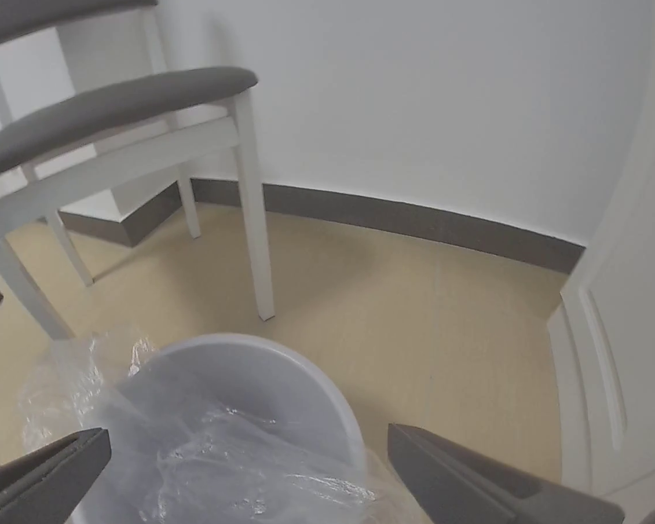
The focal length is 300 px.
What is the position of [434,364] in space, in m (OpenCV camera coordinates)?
(0.198, 0.178, 0.529)

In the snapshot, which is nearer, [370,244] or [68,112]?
[68,112]

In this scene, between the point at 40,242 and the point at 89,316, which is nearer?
the point at 89,316

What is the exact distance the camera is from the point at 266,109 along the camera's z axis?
2.344 feet

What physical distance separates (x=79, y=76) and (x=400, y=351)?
0.899 meters

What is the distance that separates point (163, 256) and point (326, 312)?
462 millimetres

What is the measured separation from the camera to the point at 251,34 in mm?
597

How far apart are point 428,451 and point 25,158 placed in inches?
13.70

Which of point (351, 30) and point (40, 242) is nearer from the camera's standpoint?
point (351, 30)

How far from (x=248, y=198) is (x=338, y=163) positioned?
1.355 feet

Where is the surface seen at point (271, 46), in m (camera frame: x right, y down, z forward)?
(-0.101, -0.502, 0.610)

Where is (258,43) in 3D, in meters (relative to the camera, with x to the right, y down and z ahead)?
(-0.132, -0.516, 0.611)

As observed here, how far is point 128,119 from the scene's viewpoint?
0.770 ft

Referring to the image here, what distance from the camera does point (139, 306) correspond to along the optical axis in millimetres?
578

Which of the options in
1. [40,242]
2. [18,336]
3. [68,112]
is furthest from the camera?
[40,242]

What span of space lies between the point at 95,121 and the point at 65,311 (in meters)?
0.588

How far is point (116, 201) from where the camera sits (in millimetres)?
661

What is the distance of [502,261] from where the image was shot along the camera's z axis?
77.3 centimetres

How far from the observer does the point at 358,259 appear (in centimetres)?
74.5

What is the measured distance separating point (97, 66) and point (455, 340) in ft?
3.250

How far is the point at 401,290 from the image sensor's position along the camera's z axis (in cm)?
66.8

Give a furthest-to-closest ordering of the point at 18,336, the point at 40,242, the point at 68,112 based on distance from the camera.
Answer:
the point at 40,242 → the point at 18,336 → the point at 68,112

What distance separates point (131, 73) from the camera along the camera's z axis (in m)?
0.607
